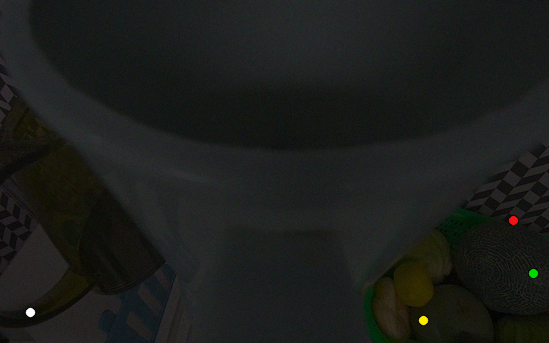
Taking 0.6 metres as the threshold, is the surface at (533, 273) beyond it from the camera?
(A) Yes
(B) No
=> B
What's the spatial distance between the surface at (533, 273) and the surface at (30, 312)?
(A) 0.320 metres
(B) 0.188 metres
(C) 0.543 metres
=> C
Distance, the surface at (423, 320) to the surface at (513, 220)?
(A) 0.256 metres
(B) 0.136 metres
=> A
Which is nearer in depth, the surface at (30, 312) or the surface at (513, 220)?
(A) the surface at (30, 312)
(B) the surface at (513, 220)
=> A
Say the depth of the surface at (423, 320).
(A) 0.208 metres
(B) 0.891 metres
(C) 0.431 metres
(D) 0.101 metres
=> C
